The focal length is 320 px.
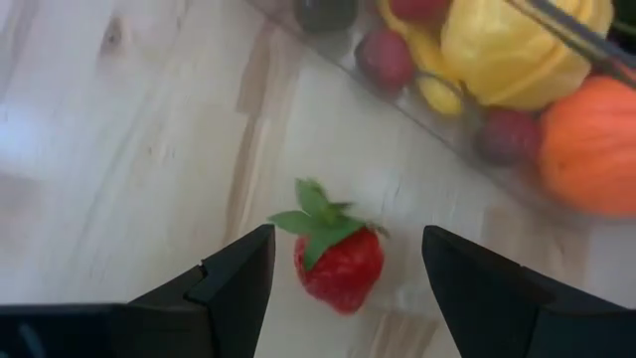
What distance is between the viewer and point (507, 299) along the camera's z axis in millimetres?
65

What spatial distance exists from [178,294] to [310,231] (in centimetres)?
6.6

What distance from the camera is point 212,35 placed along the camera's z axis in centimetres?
13.9

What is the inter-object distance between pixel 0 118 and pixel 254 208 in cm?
11.5

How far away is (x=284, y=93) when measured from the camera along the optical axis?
0.136 metres

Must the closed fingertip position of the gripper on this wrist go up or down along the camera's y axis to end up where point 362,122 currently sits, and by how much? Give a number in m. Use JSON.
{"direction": "up", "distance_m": 0.044}

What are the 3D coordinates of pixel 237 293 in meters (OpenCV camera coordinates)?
(-0.018, 0.024, 0.070)

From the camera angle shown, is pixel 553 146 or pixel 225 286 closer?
pixel 225 286

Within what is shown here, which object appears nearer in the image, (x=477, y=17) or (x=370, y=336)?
(x=477, y=17)

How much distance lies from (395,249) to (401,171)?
0.032 metres

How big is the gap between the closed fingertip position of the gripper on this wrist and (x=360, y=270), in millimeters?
13

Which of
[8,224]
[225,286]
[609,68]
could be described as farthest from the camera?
[8,224]

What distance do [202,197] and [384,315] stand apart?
87 mm

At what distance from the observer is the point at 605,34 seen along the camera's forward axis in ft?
0.330

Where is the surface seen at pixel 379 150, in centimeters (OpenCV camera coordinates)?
(2.4, -1.3, 13.4)

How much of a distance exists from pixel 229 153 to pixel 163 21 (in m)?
0.067

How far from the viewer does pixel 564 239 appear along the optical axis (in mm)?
130

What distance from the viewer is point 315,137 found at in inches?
5.29

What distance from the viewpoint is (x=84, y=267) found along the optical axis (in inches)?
5.04

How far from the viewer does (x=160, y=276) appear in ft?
0.418

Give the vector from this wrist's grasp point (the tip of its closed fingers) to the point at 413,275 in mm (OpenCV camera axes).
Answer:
(27, 18, 19)

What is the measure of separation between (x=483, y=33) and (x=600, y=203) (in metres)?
0.071

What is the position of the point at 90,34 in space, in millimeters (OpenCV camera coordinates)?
(-101, -65, 140)

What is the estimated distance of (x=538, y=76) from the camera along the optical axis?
0.343ft

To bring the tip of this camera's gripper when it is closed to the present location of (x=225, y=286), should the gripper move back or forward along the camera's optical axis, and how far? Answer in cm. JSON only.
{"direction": "back", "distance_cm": 4.5}

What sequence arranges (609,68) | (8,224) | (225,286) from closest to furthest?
1. (225,286)
2. (609,68)
3. (8,224)

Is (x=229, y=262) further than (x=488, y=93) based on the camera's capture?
No
